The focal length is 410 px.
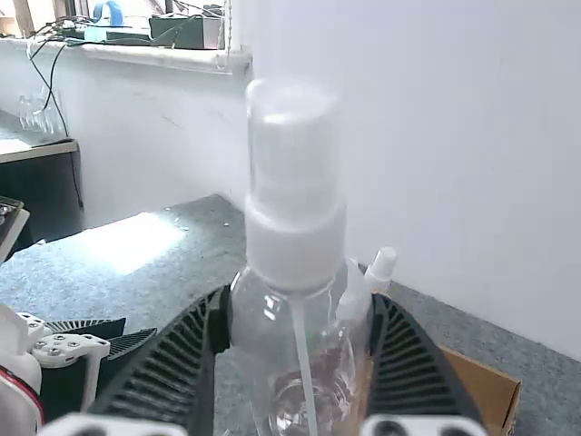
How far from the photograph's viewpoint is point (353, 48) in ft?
1.687

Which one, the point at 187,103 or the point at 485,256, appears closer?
the point at 485,256

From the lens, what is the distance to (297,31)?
0.560 metres

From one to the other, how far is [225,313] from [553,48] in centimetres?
41.4

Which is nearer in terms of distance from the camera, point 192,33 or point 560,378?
point 560,378

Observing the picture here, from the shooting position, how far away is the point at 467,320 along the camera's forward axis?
0.493 metres

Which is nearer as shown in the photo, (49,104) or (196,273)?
(196,273)

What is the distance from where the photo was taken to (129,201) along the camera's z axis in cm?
109.3

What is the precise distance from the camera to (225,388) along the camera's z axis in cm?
38.7

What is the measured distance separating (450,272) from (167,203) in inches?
26.50

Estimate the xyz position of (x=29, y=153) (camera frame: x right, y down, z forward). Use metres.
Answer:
(-0.753, -0.182, 1.146)

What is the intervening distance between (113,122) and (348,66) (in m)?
0.710

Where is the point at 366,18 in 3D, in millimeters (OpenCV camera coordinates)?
(80, -239, 491)

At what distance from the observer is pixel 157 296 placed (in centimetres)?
51.5

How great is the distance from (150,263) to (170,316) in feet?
0.434

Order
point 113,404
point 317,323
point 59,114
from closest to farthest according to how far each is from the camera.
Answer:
point 113,404
point 317,323
point 59,114

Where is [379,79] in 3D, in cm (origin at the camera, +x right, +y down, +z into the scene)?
(9.9, -17.1, 50.3)

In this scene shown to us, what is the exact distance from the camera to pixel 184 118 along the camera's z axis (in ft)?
2.646

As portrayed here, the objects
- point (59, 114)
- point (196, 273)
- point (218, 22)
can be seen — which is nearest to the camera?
point (196, 273)

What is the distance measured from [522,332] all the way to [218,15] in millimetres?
659

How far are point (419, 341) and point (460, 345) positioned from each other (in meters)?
0.396

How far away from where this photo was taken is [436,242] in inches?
20.29

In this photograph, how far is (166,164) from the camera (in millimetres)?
907
